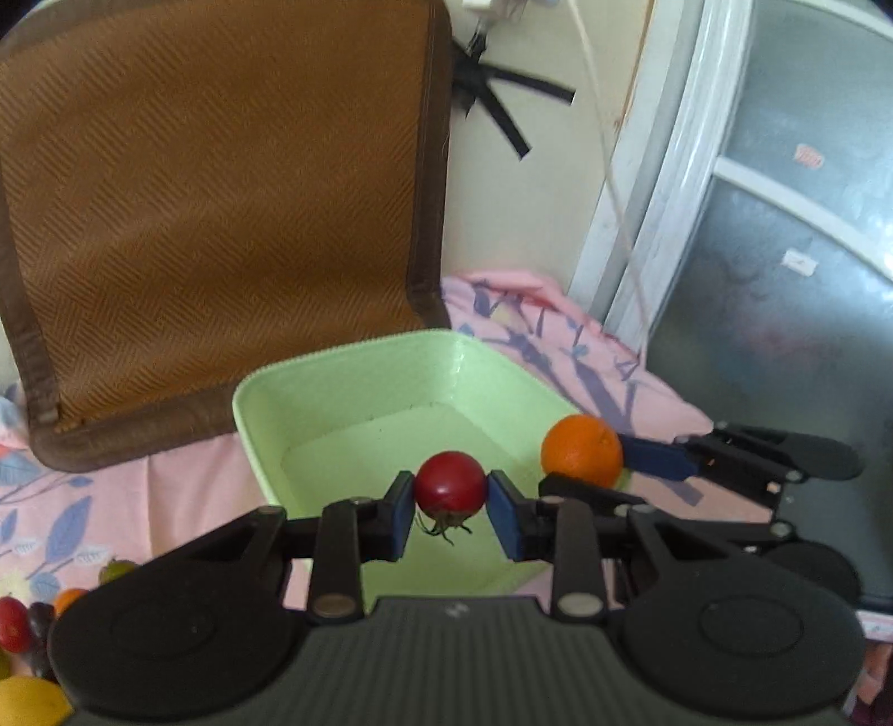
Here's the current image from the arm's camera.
Would the red tomato at (449, 483) make it through a 5.5cm-wide passage? Write 1 for yes and 0 for no.
=> 1
Which one is less deep in the scene, the orange at (582, 449) or the red tomato at (449, 483)?
=> the red tomato
distance from the brown woven mat at (212, 195) to the red tomato at (449, 483)?
=> approximately 24.7cm
